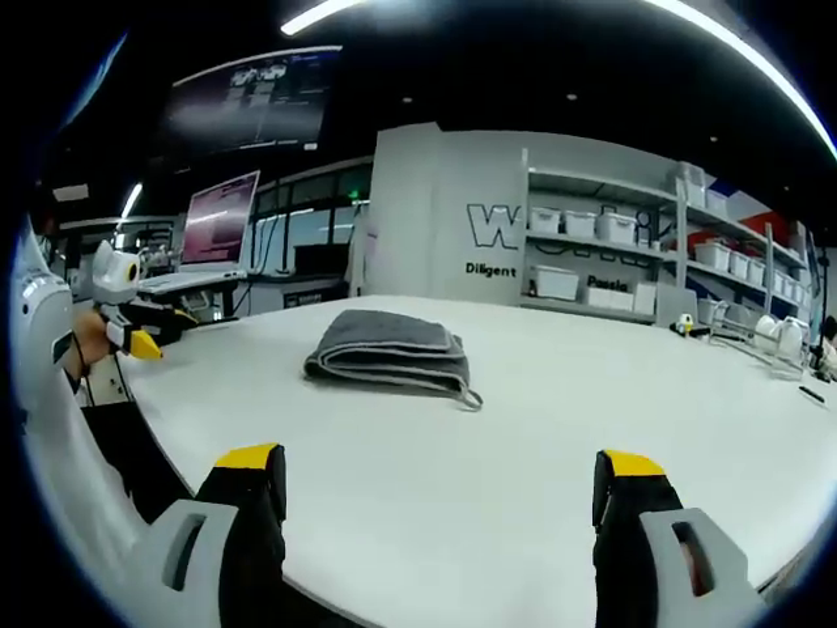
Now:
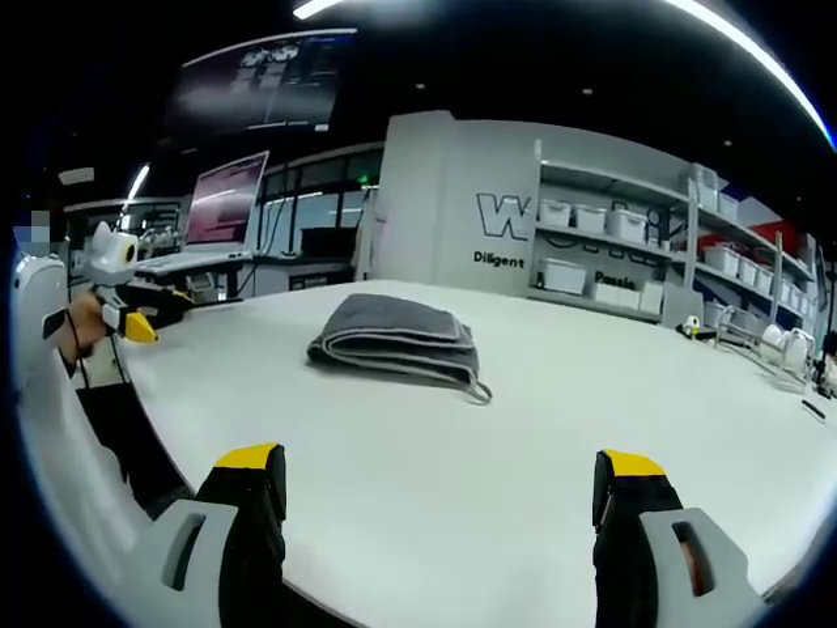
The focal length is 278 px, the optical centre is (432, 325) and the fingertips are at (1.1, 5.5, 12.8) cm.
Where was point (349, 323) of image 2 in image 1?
[344, 338]
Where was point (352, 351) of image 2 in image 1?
[347, 365]
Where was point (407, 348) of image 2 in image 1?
[400, 360]
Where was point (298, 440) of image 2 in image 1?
[297, 450]
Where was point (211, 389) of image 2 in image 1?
[212, 403]
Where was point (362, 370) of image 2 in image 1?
[357, 383]
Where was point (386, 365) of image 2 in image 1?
[380, 377]
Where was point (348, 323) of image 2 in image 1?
[342, 338]
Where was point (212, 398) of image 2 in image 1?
[213, 411]
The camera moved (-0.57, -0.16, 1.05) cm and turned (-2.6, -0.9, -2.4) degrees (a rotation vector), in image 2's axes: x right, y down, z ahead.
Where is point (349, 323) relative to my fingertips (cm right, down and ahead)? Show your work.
Same point in image 1: (344, 338)
Lens distortion: small
Without the rotation = (344, 338) rotated by (2.6, 0.9, 2.4) degrees = (349, 322)
Shift in y = 322 - 323 = -1 px, too small to triangulate
Depth ~ 30.1 cm
Right of the camera ~ -9.3 cm
Down from the camera ~ -0.2 cm
From the fingertips = (right, down, depth) - fingertips = (-9.3, -0.2, 30.1) - (1.1, 5.5, 12.8) = (-10.4, -5.7, 17.3) cm
Between the fingers? no
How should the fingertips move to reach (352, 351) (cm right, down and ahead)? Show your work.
Same point in image 1: (347, 365)
Lens distortion: small
Without the rotation = (347, 365) rotated by (2.6, 0.9, 2.4) degrees = (351, 349)
Shift in y = 349 - 351 = -2 px, too small to triangulate
Depth ~ 29.7 cm
Right of the camera ~ -8.9 cm
Down from the camera ~ 2.9 cm
From the fingertips = (right, down, depth) - fingertips = (-8.9, 2.9, 29.7) - (1.1, 5.5, 12.8) = (-10.0, -2.6, 16.9) cm
Between the fingers? no
